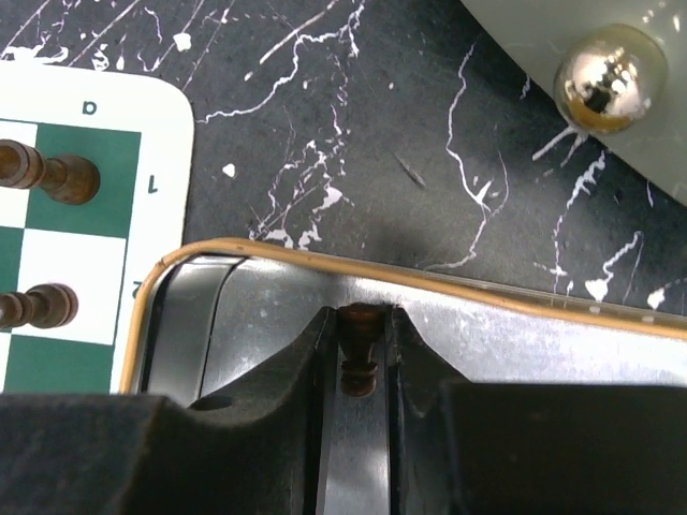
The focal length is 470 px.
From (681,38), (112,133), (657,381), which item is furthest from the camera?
(112,133)

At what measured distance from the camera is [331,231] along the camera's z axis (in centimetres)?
16.2

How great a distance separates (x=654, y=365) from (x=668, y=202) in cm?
5.7

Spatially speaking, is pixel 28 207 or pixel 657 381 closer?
pixel 657 381

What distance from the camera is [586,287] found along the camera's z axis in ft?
0.505

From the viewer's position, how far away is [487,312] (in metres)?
0.153

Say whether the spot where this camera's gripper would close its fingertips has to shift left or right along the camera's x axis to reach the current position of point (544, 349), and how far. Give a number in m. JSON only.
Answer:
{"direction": "right", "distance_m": 0.062}

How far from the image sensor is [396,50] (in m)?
0.162

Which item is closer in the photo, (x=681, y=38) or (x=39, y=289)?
(x=681, y=38)

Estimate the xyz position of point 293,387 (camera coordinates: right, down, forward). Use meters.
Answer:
(-0.009, 0.023, 0.082)

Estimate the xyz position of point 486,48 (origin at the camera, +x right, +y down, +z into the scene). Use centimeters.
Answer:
(5.0, -7.3, 15.9)

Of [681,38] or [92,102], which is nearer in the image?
[681,38]

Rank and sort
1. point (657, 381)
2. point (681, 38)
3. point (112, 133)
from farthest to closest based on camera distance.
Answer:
point (112, 133) > point (657, 381) > point (681, 38)

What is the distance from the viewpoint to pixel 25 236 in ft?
0.561

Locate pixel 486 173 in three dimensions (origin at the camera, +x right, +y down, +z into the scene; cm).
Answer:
(5.0, -2.9, 15.8)

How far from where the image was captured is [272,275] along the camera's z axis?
162 millimetres

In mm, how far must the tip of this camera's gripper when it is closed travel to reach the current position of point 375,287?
13

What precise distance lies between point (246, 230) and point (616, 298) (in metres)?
0.130

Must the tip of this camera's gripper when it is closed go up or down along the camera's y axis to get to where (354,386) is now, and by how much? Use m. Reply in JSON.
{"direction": "down", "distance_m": 0.021}

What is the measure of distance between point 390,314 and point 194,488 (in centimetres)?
9.3

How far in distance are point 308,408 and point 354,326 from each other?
0.061 meters

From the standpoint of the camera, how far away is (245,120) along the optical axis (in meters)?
0.166

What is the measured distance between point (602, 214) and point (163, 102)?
158 millimetres

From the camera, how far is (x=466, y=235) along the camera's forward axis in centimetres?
15.8

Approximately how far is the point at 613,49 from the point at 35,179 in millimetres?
158

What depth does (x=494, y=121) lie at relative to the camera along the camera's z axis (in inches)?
6.23

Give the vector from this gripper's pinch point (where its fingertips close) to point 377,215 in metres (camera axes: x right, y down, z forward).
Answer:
(0.006, -0.034, 0.012)
